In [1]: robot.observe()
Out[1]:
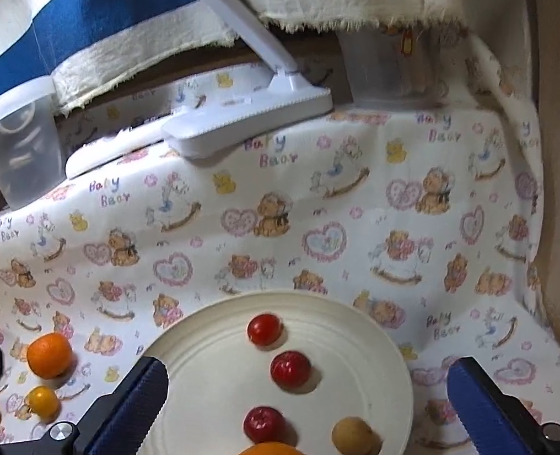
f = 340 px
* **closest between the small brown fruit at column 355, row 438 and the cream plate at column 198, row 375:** small brown fruit
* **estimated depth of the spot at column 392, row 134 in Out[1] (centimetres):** 24.1
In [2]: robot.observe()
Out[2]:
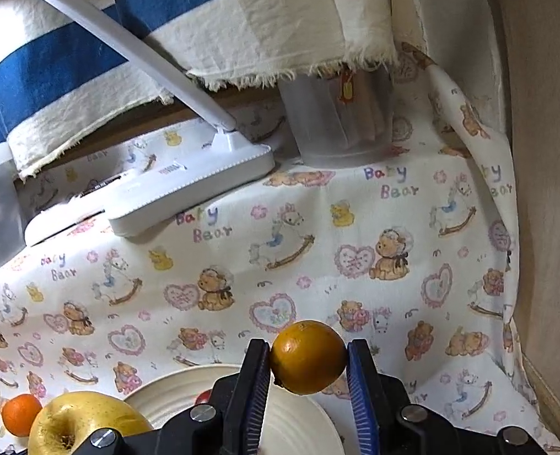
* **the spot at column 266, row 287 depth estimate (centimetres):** 24.9
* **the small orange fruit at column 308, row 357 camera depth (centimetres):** 10.9
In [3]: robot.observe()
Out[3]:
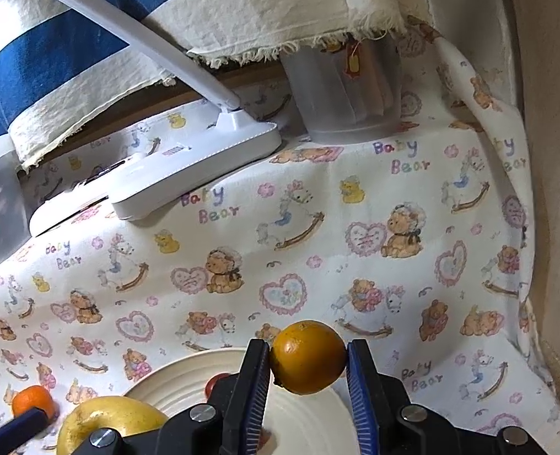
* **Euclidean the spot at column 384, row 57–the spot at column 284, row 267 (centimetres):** 16.4
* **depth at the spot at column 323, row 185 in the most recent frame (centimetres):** 22.0
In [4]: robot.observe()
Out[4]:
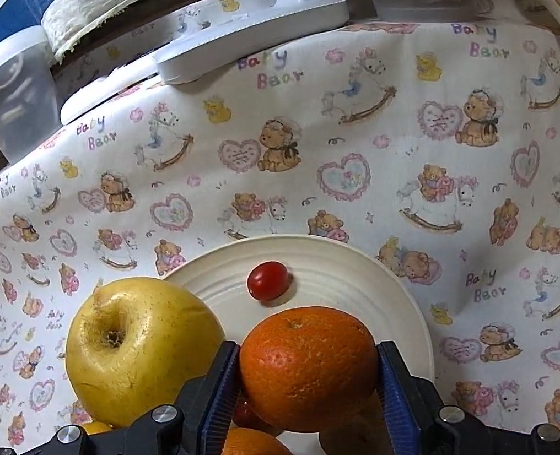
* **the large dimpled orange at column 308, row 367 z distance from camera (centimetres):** 9.4
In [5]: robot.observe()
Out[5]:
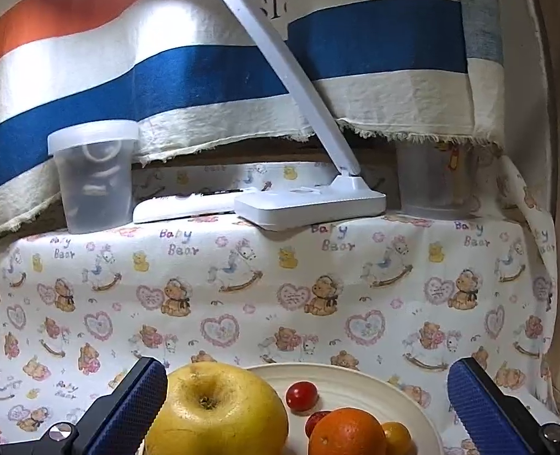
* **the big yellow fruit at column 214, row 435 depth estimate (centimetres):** 14.0
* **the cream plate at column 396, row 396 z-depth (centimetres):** 22.3
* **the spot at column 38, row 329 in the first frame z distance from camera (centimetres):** 30.1
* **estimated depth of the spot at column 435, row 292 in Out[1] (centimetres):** 25.4
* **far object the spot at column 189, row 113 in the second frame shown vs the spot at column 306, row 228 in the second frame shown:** spot at column 189, row 113 in the second frame shown
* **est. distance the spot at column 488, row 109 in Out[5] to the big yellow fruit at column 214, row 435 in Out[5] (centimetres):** 26.2
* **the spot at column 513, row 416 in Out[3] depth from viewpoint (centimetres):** 16.3
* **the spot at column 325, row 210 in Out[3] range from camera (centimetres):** 22.8
